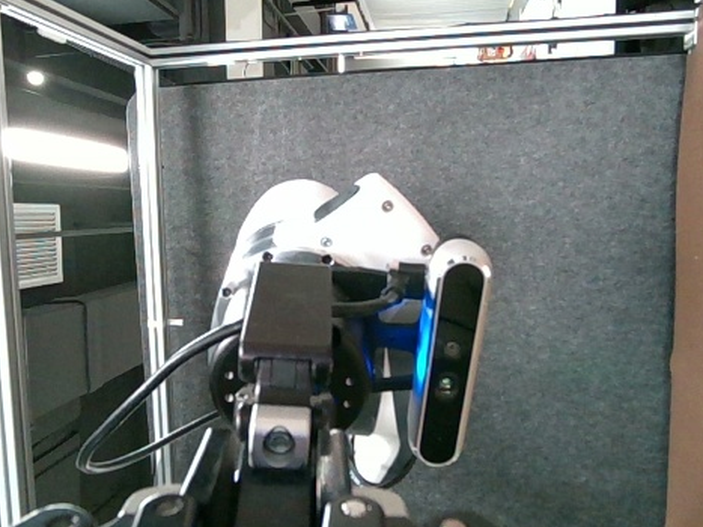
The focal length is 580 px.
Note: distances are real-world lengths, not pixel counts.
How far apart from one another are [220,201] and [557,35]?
33.79 inches

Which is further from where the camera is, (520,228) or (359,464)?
(520,228)

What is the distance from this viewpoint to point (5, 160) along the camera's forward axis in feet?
2.778

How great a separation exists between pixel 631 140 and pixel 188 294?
110.0cm

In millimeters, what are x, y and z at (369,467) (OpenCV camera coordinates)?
(13, 149, 429)

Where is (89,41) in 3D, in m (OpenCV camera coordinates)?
(-0.521, -0.442, 1.118)

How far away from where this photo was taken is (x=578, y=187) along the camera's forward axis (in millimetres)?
1292

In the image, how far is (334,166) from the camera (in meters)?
1.396

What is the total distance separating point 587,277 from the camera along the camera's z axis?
1305mm

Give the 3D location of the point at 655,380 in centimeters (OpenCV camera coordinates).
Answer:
(65.5, 25.2, 129.3)

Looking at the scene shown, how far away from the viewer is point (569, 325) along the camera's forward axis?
4.341 feet

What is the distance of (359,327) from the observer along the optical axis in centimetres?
25.9

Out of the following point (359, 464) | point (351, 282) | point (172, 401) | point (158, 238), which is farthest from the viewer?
point (172, 401)

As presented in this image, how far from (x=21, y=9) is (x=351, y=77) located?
71.0cm

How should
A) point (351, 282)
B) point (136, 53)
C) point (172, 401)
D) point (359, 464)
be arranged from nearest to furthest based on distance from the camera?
point (351, 282), point (359, 464), point (136, 53), point (172, 401)

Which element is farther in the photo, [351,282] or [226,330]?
[351,282]

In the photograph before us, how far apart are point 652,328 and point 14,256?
4.098ft

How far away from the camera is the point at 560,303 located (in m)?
1.323

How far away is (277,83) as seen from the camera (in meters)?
1.401

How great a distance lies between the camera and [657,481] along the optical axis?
4.316ft

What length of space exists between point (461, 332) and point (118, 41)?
3.939 feet

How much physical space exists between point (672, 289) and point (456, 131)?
570 mm

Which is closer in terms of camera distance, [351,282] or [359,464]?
[351,282]
